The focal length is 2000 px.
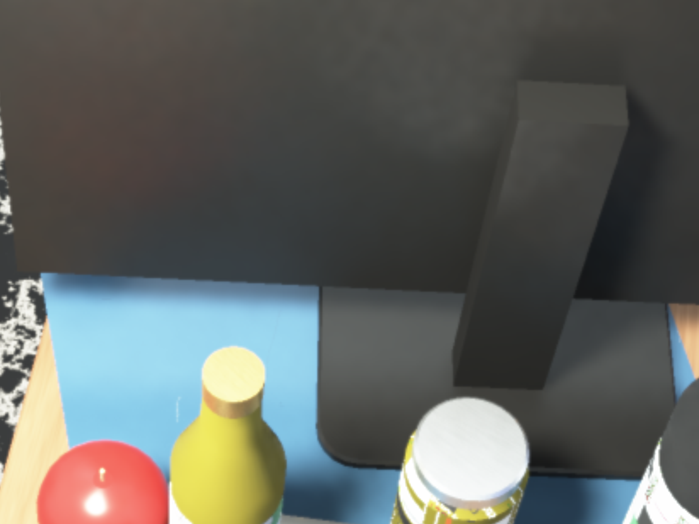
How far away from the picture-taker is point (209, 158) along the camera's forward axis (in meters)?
1.063

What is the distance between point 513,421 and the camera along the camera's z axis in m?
1.069

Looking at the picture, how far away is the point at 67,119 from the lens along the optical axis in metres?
1.035

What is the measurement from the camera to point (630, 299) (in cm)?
117.9

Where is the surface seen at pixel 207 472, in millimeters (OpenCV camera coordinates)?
(-71, 105, 1000)

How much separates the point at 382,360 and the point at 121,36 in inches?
12.79

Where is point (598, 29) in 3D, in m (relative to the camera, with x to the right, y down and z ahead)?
(0.121, -0.113, 0.970)

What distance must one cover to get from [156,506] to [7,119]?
0.760 ft

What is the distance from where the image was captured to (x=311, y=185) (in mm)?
1084

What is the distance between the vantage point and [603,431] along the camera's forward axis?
3.955ft

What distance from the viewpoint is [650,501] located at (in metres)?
1.057

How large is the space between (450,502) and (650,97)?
0.236 m

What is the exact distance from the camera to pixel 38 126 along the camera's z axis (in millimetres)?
1040

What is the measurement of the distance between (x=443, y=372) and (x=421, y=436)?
16.3cm
